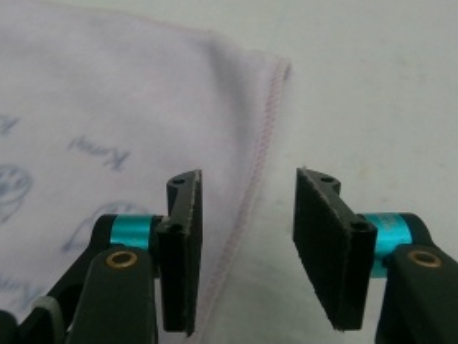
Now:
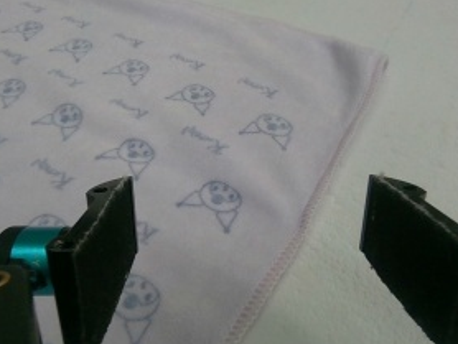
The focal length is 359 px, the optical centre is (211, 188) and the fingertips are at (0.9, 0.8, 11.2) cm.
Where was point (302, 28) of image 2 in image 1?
[167, 24]
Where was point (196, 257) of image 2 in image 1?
out of view
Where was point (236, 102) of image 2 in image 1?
[65, 191]
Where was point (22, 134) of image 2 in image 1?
out of view
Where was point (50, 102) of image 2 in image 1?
out of view
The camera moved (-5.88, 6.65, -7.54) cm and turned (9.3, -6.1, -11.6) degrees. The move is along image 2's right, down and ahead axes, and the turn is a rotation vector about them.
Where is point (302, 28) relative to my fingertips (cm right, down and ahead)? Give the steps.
Same point in image 1: (167, 24)
Lens distortion: small
Corrected for the turn = (167, 24) rotated by (-9.3, 6.1, 11.6) degrees = (233, 89)
Parallax in x = 233 - 302 = -69 px
Pixels from centre = 233 - 211 = 22 px
Depth = (focal length * move right - pixels from centre * move ahead) / parallax = (359 * (-5.88) - 22 * (-7.54)) / (-69) = (-2110.92 - (-165.88)) / (-69) = -1945.04 / (-69) = 28.2 cm
Right of the camera = (x - centre x) * depth / focal length = (302 - 211) * 28.2 / 359 = 7.1 cm
Down from the camera = (y - centre y) * depth / focal length = (28 - 188) * 28.2 / 359 = -12.6 cm
From the fingertips = (right, down, depth) - fingertips = (7.1, -12.6, 28.2) - (0.9, 0.8, 11.2) = (6.2, -13.4, 17.0) cm
Between the fingers? no
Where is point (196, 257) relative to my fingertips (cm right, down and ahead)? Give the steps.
Same point in image 1: out of view, so can't triangulate
Estimated depth ≈ 15.4 cm
Right of the camera = (x - centre x) * depth / focal length = (196 - 211) * 15.4 / 359 = -0.6 cm
Down from the camera = (y - centre y) * depth / focal length = (257 - 188) * 15.4 / 359 = 3.0 cm
From the fingertips = (right, down, depth) - fingertips = (-0.6, 3.0, 15.4) - (0.9, 0.8, 11.2) = (-1.5, 2.2, 4.2) cm
Between the fingers? no
